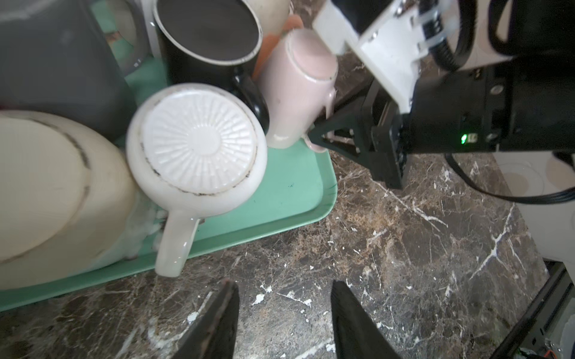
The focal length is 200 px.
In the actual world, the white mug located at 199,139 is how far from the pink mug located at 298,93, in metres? It comes to 0.096 metres.
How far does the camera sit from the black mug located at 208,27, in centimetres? It's roughly 15.3 centimetres from the lens.
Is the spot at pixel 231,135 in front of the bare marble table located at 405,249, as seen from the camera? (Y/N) Y
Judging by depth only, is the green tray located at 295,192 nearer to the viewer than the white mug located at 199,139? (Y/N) N
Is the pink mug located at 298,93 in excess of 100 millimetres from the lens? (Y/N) Y
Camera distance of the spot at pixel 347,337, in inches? Roughly 2.9 inches from the viewpoint.
